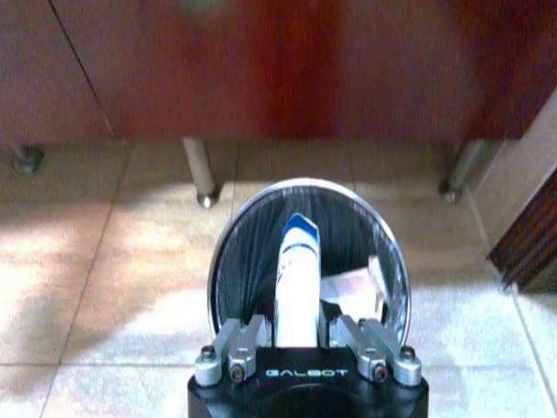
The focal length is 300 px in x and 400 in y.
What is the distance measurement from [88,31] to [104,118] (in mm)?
125

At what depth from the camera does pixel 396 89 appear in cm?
48.5

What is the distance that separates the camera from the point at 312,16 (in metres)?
0.42

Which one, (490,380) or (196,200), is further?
(196,200)

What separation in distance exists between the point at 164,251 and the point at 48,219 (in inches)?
11.83

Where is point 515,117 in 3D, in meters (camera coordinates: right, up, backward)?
(0.413, 0.120, -0.515)

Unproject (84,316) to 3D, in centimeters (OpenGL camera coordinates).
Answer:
(-39.0, -16.2, -59.3)

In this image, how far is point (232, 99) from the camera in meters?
0.50

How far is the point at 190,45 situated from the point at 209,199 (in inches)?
12.44

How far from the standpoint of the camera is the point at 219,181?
75.3cm

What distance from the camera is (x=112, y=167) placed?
77.6 centimetres

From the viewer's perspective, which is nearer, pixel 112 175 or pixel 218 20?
pixel 218 20

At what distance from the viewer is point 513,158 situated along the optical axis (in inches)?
22.71

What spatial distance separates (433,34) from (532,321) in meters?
0.47

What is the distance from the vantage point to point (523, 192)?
21.69 inches

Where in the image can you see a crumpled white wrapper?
[352, 288]

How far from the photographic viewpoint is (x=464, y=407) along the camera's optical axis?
19.99 inches
